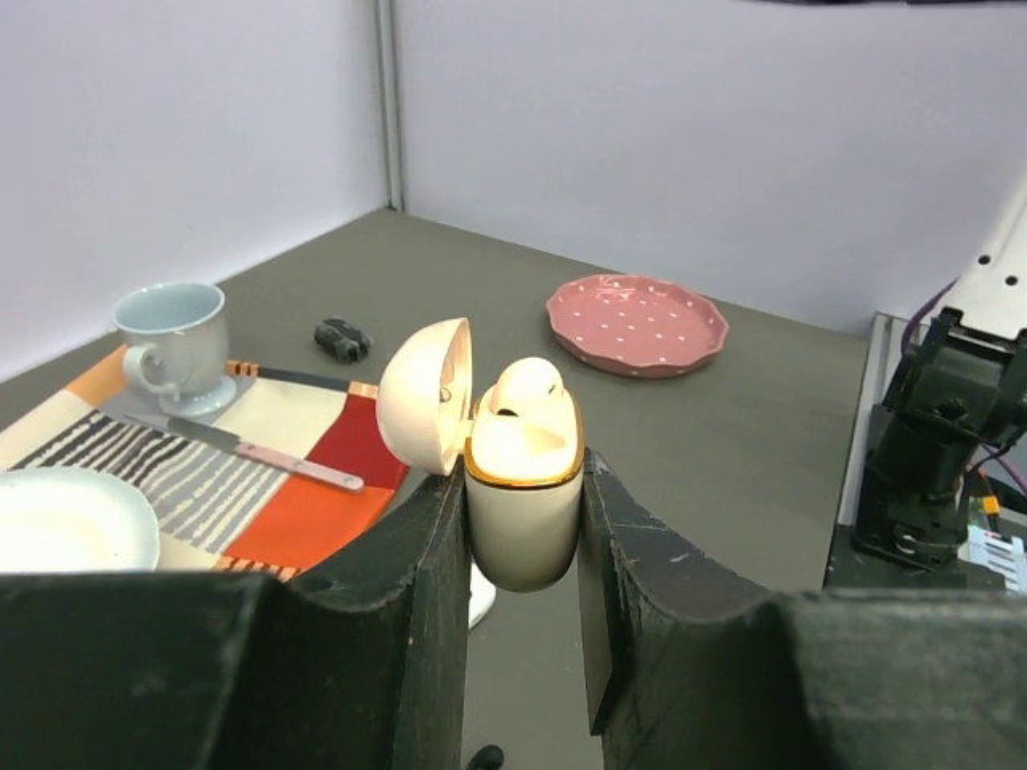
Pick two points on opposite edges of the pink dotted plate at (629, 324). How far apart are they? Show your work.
True size ≈ 18.9 cm
Edge pixels: (551, 317), (725, 335)
Size in pixels = √((725 − 551)² + (335 − 317)²) = 175 px
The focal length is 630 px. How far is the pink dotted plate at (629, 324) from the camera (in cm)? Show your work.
Depth = focal length × true size / size in pixels = 630 × 18.9 / 175 = 68.0 cm
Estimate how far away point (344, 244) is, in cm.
85.8
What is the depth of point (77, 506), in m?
0.42
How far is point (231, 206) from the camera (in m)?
0.77
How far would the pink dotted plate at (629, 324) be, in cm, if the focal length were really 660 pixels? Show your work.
Depth = focal length × true size / size in pixels = 660 × 18.9 / 175 = 71.3 cm
